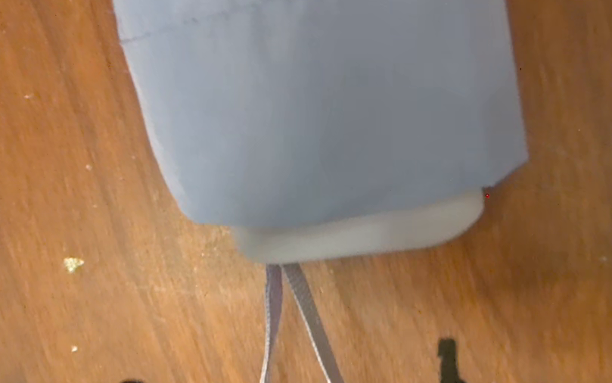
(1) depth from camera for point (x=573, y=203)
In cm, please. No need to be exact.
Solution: 11 centimetres
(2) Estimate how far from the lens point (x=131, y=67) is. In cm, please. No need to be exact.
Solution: 12 centimetres
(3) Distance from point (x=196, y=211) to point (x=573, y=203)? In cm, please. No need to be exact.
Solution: 8 centimetres
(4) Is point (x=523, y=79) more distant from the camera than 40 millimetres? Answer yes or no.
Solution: yes
